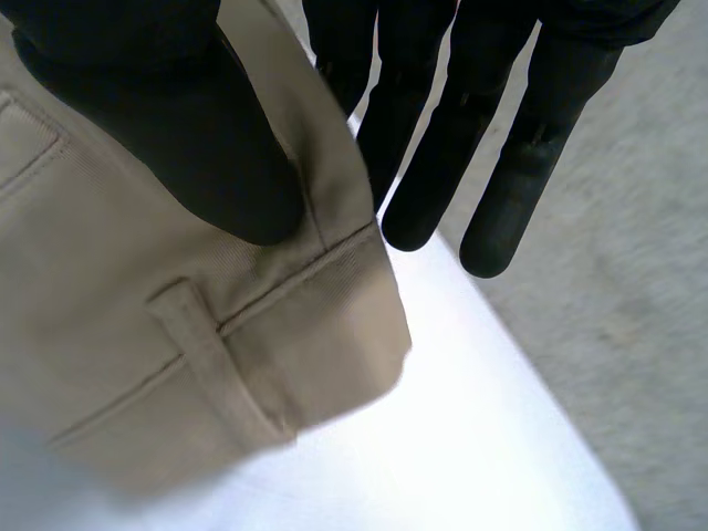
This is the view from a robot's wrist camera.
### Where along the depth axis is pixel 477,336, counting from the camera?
55.7 cm or so.

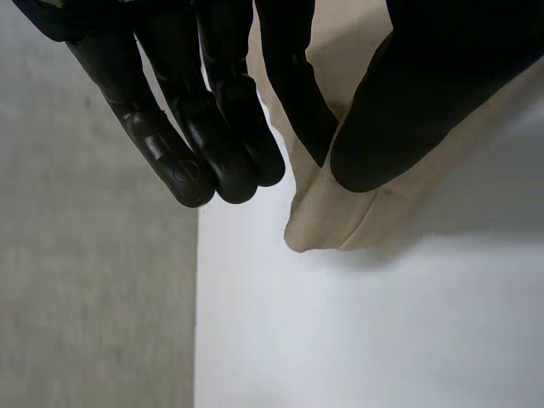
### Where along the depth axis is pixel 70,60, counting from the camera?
48.4 cm or so.

